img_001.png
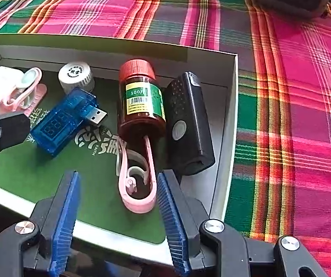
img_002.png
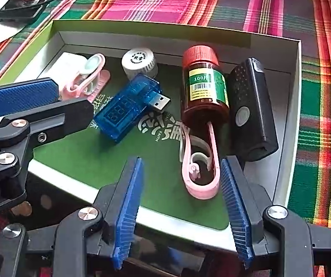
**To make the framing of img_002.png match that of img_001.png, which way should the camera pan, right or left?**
right

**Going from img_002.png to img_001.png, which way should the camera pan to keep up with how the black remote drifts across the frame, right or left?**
left

